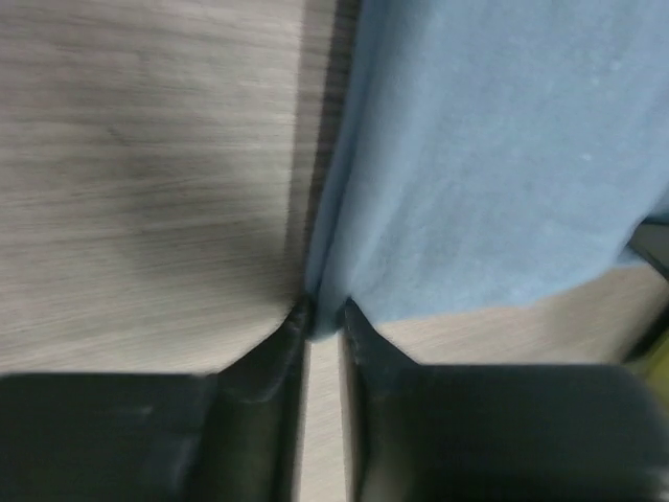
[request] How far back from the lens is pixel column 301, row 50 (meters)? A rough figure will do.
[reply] 0.10
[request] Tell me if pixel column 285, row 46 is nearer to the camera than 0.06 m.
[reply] Nope.
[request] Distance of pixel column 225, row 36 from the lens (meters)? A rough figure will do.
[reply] 0.09
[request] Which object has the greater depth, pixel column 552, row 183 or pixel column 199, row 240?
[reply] pixel column 552, row 183
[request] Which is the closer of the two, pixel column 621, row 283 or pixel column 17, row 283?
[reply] pixel column 17, row 283
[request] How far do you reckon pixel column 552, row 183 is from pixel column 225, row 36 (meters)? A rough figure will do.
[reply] 0.15
